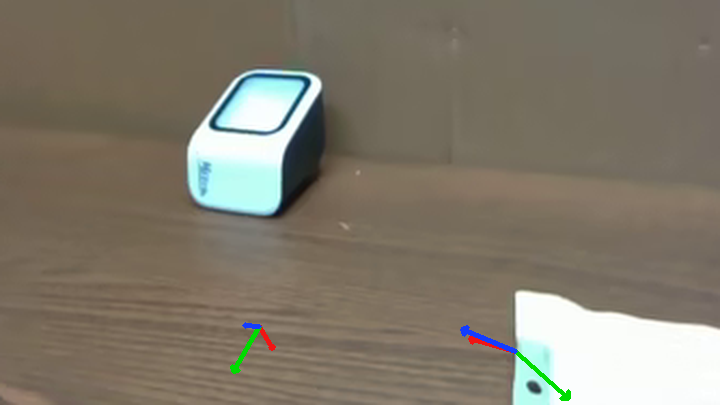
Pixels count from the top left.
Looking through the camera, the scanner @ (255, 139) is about 56.4 centimeters away.
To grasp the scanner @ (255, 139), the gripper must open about 11.8 centimeters.
